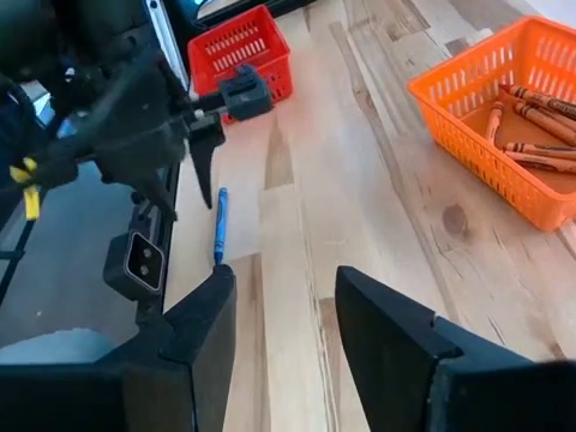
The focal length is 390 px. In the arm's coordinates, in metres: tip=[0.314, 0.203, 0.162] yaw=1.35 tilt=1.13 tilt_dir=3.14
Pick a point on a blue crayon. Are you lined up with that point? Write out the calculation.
Blue crayon: pixel (220, 226)
Where the gripper would land if lowered straight down: (393, 423)
Offset right in the picture ≈ -0.118 m
Offset up in the picture ≈ 0.179 m
Picture right, in the arm's axes = (cos(yaw), sin(yaw)) = (cos(1.35), sin(1.35)) = (0.219, 0.976)
Picture up, in the arm's axes = (-sin(yaw), cos(yaw)) = (-0.976, 0.219)
Move = offset right × picture right + offset up × picture up = -0.118 × (0.219, 0.976) + 0.179 × (-0.976, 0.219) = (-0.201, -0.076) m
Goal = tip + move = (0.314, 0.203) + (-0.201, -0.076) = (0.113, 0.127) m
Length of the move = √((-0.201)² + (-0.076)²) = 0.215 m
Lined up (within 0.02 m)? 0.215 ≥ 0.02, so no
